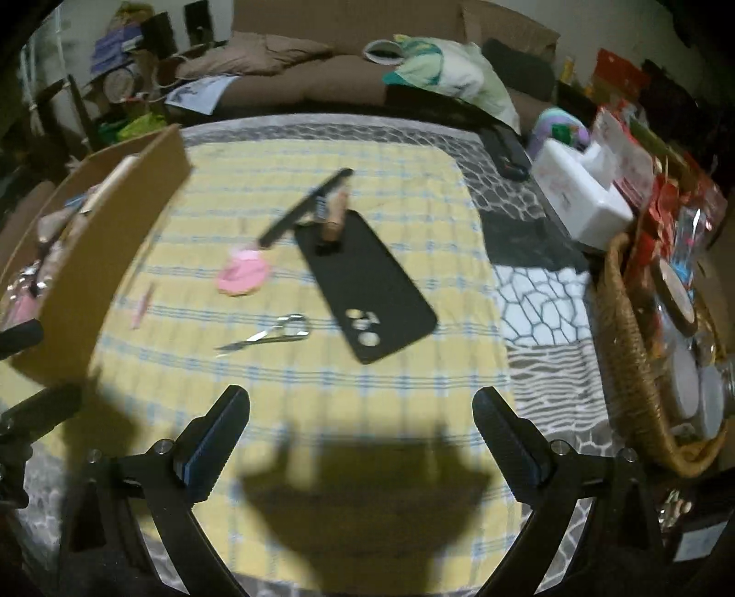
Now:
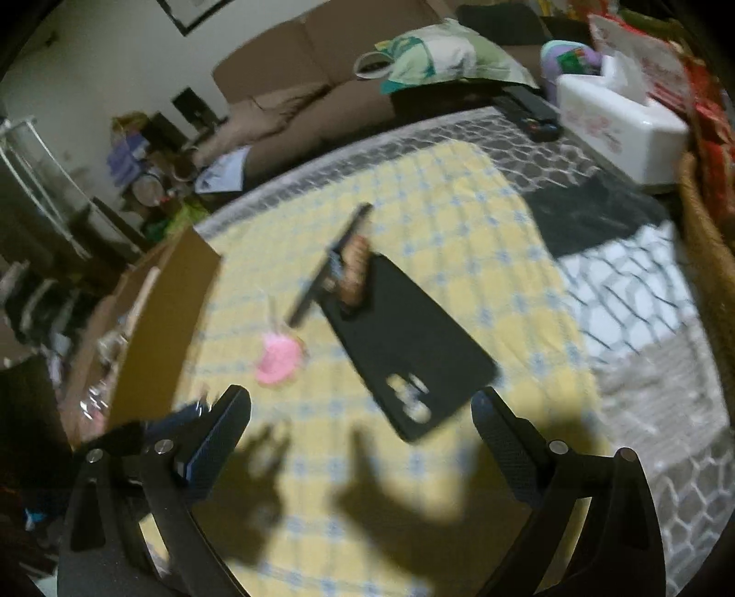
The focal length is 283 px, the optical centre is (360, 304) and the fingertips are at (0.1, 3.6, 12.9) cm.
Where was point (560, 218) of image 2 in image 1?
[503, 238]
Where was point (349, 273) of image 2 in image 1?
[332, 217]
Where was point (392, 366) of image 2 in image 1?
[353, 301]
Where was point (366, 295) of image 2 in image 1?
[340, 239]
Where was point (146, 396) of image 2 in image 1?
[88, 282]
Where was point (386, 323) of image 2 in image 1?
[352, 266]
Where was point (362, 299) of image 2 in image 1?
[338, 240]
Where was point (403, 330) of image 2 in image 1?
[366, 275]
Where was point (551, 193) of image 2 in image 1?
[501, 218]
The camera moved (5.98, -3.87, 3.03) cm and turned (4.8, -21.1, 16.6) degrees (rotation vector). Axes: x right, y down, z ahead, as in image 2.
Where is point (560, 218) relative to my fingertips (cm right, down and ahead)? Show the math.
Match in image 1: (503, 238)
Lens distortion: too large to triangulate
Depth: about 20.3 cm
Right of the camera: about 18.3 cm
Down from the camera: about -7.9 cm
From the fingertips = (right, down, depth) - fingertips = (18.3, -7.9, 20.3) - (0.1, 3.6, 12.9) = (18.2, -11.5, 7.4) cm
Would closing now pinch that exact spot? no
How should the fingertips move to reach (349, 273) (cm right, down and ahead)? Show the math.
Match in image 1: (332, 217)
Lens distortion: small
Without the rotation = (332, 217) rotated by (-4.8, 21.1, -16.6) degrees = (415, 237)
Disparity in x = 415 - 349 = 66 px
Pixels from centre = 415 - 360 = 55 px
Depth = (focal length * move right - pixels from centre * move ahead) / disparity = (283 * 5.98 - 55 * 3.03) / 66 = (1692.34 - 166.65) / 66 = 1525.69 / 66 = 23.1 cm
Right of the camera = (x - centre x) * depth / focal length = (349 - 360) * 23.1 / 283 = -0.9 cm
Down from the camera = (y - centre y) * depth / focal length = (273 - 304) * 23.1 / 283 = -2.5 cm
From the fingertips = (right, down, depth) - fingertips = (-0.9, -2.5, 23.1) - (0.1, 3.6, 12.9) = (-1.0, -6.1, 10.2) cm
Would closing now pinch that exact spot? no
